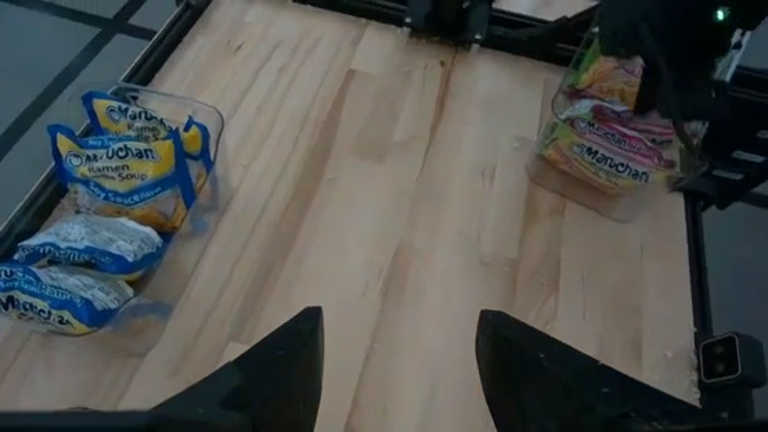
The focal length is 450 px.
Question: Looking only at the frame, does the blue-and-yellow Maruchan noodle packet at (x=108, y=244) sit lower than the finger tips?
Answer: no

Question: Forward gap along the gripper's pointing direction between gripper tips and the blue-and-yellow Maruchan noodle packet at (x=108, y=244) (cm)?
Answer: approximately 29.0 cm

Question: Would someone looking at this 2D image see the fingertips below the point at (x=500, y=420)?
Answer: no

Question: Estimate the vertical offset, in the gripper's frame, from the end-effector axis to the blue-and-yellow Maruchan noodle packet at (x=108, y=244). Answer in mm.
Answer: 76 mm down

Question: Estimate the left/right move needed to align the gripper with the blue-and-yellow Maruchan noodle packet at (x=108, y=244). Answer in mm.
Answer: 247 mm to the left

